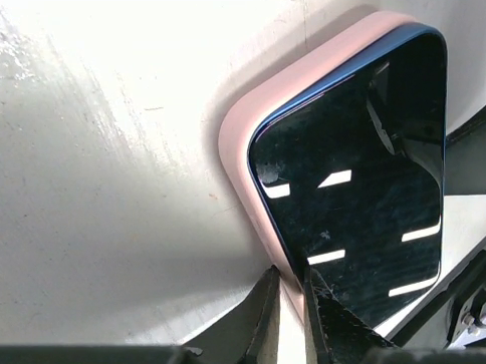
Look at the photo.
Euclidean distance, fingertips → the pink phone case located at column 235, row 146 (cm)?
6.5 centimetres

